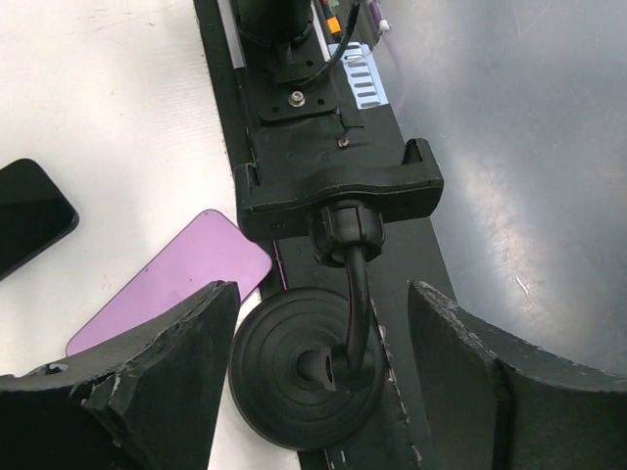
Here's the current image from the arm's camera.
Operator: Consider two statements: the dark phone at pixel x=24, y=214 is to the right of the purple phone at pixel x=211, y=255, and the dark phone at pixel x=24, y=214 is to the left of the purple phone at pixel x=211, y=255. Which statement holds, the second claim or the first claim?
Robot: the second claim
Operator: If the image is rotated 180 degrees, which side of the purple phone at pixel x=211, y=255 does the dark phone at pixel x=24, y=214 end up on: right or left?
Robot: right
